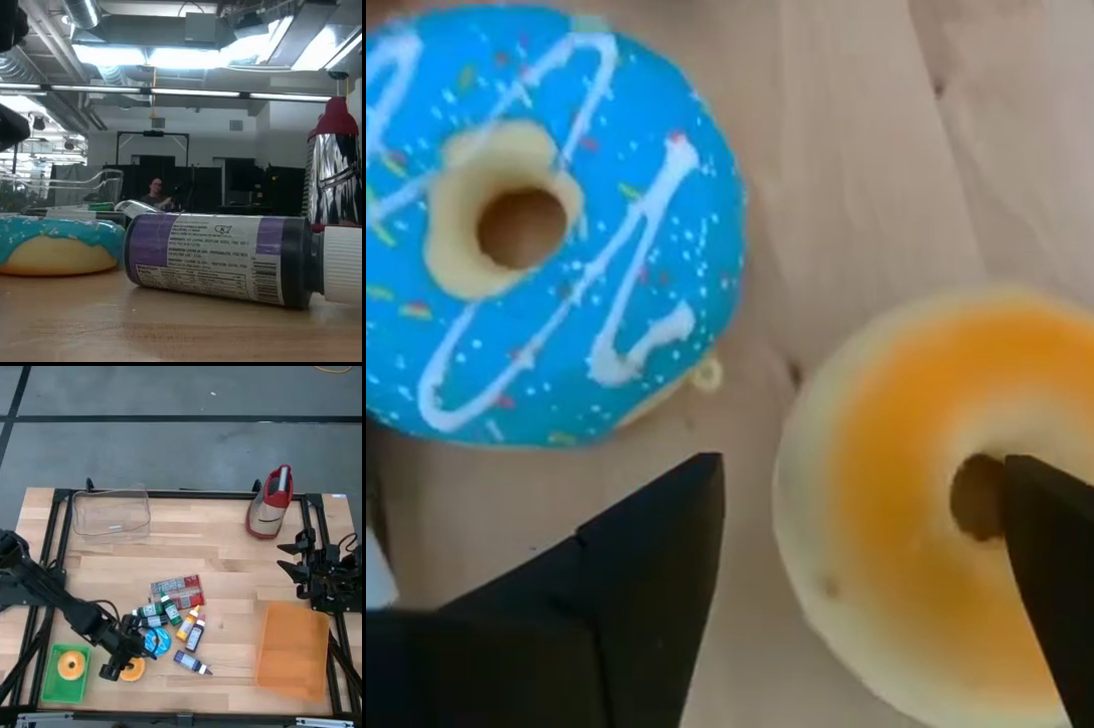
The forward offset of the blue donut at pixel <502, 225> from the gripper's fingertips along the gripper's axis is 4.1 centimeters.
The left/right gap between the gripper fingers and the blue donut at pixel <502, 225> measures 7.2 centimeters left.
